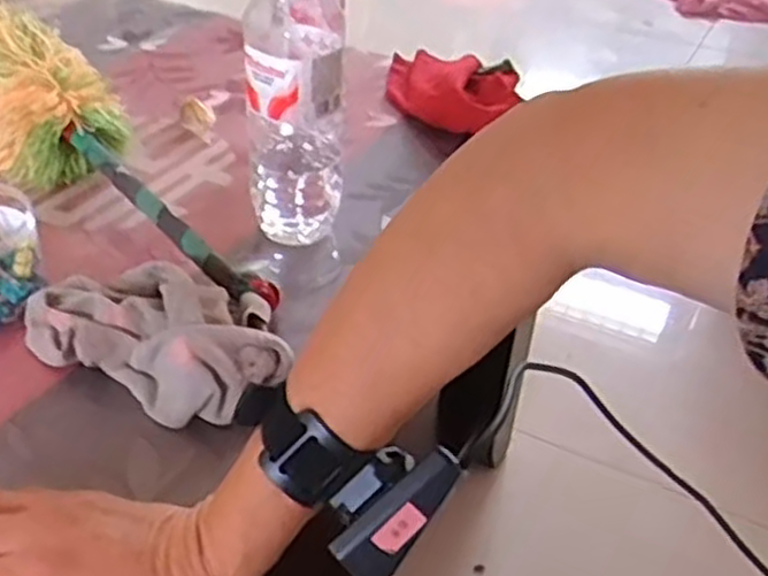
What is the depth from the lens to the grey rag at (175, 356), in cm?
54.7
